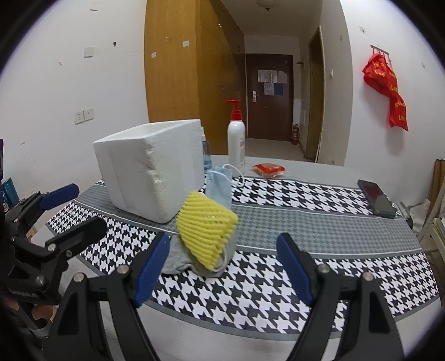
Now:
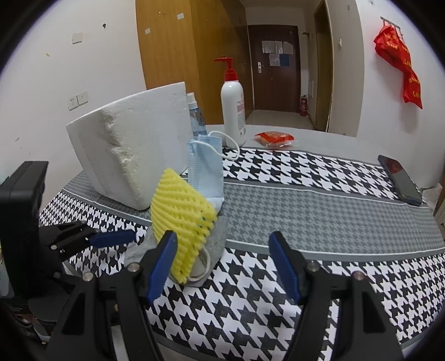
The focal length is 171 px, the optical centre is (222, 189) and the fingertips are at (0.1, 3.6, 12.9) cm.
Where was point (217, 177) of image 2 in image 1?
[227, 199]
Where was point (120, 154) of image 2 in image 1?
[154, 176]
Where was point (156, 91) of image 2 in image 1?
[181, 128]
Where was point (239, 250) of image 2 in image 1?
[245, 251]
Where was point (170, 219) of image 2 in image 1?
[200, 227]
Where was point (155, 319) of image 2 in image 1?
[183, 304]
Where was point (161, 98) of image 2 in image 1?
[183, 133]
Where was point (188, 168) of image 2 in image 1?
[206, 191]
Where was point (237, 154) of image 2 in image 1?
[238, 182]
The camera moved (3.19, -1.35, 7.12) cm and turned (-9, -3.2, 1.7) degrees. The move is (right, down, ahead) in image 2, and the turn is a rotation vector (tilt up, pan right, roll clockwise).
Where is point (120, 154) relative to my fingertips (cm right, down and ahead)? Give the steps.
Same point in image 1: (154, 176)
Lens distortion: too large to triangulate
Depth ≈ 17.9 cm
Right of the camera ≈ -12.6 cm
Down from the camera ≈ -4.2 cm
Offset = (right, down, depth) − fingertips = (-12.6, -4.2, 17.9) − (0.1, 3.6, 12.9) = (-12.7, -7.8, 5.0) cm
Between the fingers? no
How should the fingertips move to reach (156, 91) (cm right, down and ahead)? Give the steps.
Same point in image 1: (181, 128)
Lens distortion: too large to triangulate
Depth ≈ 20.4 cm
Right of the camera ≈ -9.6 cm
Down from the camera ≈ -14.1 cm
Offset = (right, down, depth) − fingertips = (-9.6, -14.1, 20.4) − (0.1, 3.6, 12.9) = (-9.7, -17.7, 7.5) cm
Between the fingers? no
